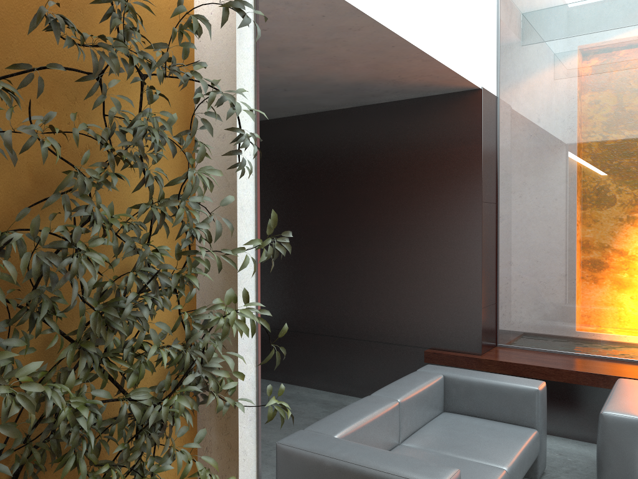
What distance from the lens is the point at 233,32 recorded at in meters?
2.32

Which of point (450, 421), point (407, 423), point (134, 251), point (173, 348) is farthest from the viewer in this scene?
point (450, 421)

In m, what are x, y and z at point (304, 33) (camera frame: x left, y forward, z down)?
(0.09, 3.54, -1.32)

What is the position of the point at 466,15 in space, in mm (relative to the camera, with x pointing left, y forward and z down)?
(-1240, 4629, -1871)

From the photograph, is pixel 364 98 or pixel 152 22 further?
pixel 364 98

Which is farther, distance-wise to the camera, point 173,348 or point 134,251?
point 173,348

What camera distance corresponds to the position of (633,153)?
15.4 feet

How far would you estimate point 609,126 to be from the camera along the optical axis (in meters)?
4.80

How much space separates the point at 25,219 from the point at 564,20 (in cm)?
487

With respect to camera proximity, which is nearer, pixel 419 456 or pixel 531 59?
pixel 419 456

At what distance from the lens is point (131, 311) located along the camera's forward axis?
187cm

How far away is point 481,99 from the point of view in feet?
16.2

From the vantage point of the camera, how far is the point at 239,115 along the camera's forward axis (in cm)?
233

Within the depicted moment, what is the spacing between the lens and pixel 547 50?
507cm

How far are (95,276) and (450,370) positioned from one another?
3142 mm

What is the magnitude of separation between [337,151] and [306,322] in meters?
1.87

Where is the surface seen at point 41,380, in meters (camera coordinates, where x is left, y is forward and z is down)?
(0.90, 1.80, 0.46)

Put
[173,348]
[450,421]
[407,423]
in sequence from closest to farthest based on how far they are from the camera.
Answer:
[173,348], [407,423], [450,421]

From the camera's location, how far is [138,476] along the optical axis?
1.89 metres

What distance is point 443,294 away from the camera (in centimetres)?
517

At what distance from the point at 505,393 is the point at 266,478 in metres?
1.78

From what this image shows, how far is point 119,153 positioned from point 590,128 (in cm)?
438

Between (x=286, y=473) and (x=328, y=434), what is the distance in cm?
30
